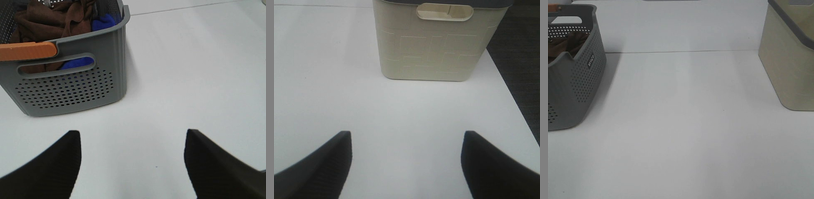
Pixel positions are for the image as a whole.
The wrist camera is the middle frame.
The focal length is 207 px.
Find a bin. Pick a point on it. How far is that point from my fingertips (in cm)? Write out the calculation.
Where the fingertips would meet: at (407, 146), depth ≈ 12.0 cm
Bin: at (440, 45), depth ≈ 34.2 cm
Forward = object depth - fingertip depth = 34.2 - 12.0 = 22.2 cm
Right of the fingertips ≈ 5.5 cm
Down from the fingertips ≈ -10.8 cm
Distance = sqrt(forward^2 + right^2 + down^2) = sqrt(22.2^2 + 5.5^2 + (-10.8)^2) = 25.3 cm
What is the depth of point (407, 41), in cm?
33.2
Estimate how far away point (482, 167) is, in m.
0.094
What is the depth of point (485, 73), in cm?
46.6
